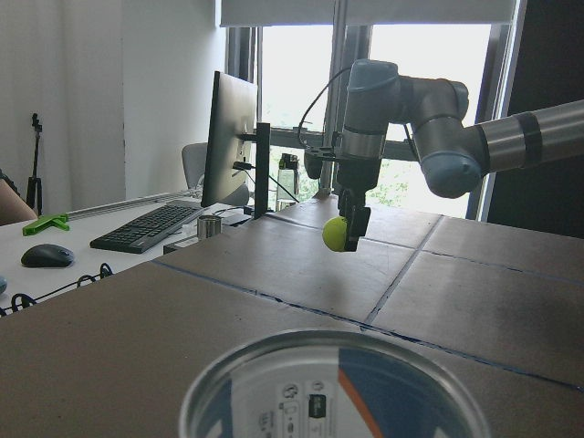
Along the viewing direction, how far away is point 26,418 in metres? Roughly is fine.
approximately 0.38 m
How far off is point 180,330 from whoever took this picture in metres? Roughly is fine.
approximately 0.54 m
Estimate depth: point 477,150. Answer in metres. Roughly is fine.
approximately 0.61 m
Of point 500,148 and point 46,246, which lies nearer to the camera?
point 500,148
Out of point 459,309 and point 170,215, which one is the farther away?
point 170,215
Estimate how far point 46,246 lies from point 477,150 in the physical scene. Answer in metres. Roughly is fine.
approximately 0.91 m
